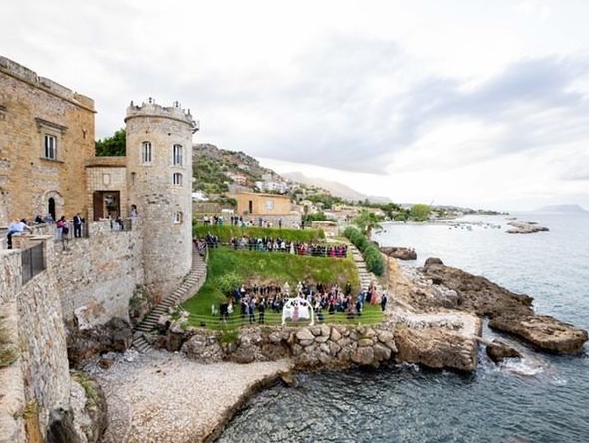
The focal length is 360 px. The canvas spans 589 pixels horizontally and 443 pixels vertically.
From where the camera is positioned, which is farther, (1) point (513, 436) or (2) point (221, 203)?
(2) point (221, 203)

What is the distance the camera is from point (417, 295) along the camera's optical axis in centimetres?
3123

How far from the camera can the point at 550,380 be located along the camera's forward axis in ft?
64.7

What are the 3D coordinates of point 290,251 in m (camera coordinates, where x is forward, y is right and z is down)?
(29.68, -0.34, 2.56)

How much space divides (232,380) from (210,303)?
706 cm

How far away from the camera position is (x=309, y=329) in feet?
68.8

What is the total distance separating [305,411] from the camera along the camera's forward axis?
52.9 feet

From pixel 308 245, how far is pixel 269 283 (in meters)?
5.80

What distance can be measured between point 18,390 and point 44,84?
23.1 meters

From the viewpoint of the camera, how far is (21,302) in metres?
8.48

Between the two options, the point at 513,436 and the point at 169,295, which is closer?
the point at 513,436

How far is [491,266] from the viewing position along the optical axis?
2181 inches

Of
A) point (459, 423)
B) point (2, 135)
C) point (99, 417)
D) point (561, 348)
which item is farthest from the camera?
point (561, 348)

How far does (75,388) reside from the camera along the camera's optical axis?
13556mm

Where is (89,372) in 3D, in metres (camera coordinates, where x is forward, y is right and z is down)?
(16.86, -9.79, 7.21)

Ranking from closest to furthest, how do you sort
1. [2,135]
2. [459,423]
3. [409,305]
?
1. [459,423]
2. [2,135]
3. [409,305]

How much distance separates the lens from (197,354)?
19.3 metres

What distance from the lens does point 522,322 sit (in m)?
26.8

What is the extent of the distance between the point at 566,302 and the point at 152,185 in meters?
40.1

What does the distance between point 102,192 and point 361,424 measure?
22.4 metres

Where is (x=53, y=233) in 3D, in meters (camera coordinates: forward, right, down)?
(17.04, -11.55, 0.61)

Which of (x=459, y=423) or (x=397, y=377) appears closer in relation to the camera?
(x=459, y=423)

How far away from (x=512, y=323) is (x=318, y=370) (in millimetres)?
16801
